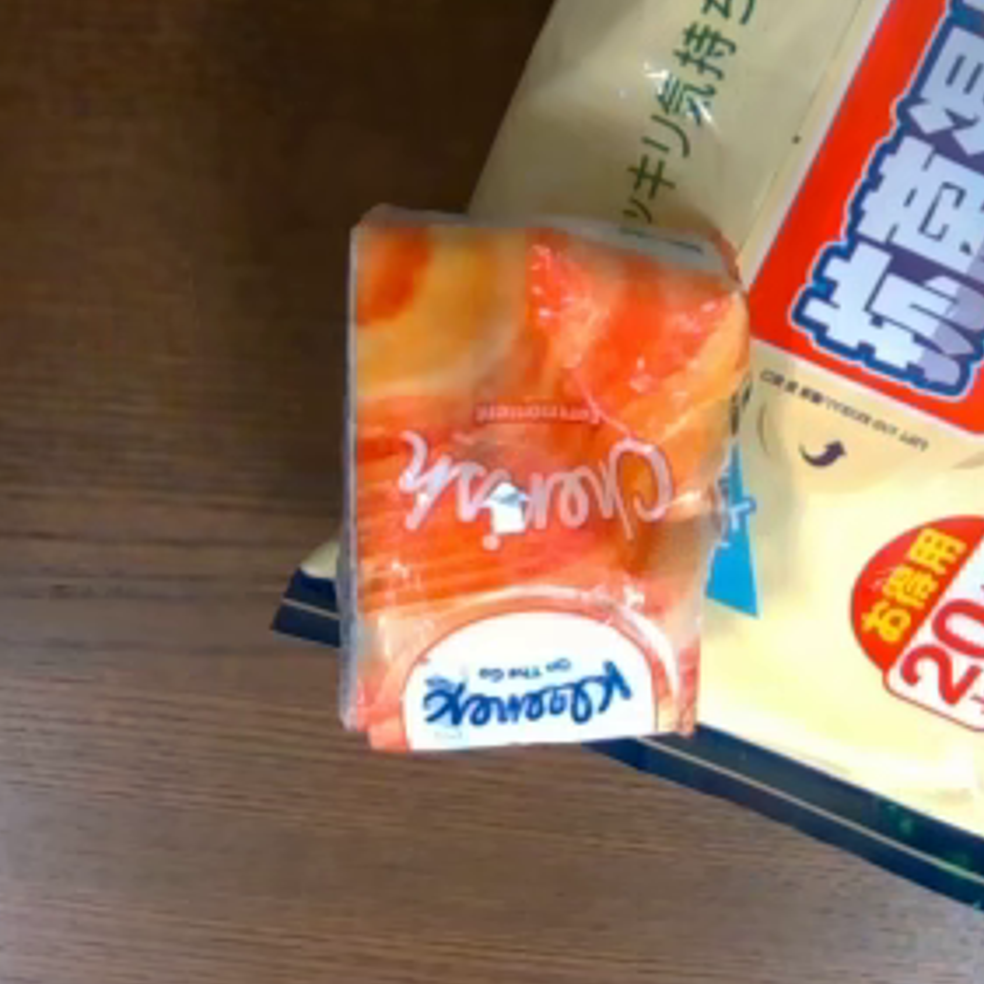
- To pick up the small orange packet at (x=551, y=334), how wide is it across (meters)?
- 0.052 meters
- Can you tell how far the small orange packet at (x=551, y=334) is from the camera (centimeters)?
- 14.8 centimeters
